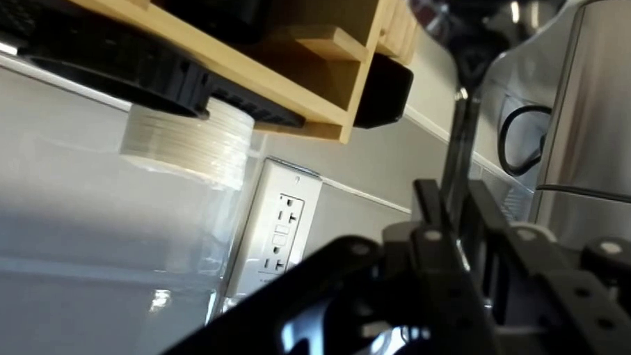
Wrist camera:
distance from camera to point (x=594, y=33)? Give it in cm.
~40.6 cm
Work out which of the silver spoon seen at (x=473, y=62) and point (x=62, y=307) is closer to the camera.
the silver spoon seen at (x=473, y=62)
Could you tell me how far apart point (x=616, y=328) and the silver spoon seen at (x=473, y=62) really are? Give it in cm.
~8.5 cm
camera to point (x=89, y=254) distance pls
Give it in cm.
~33.4 cm
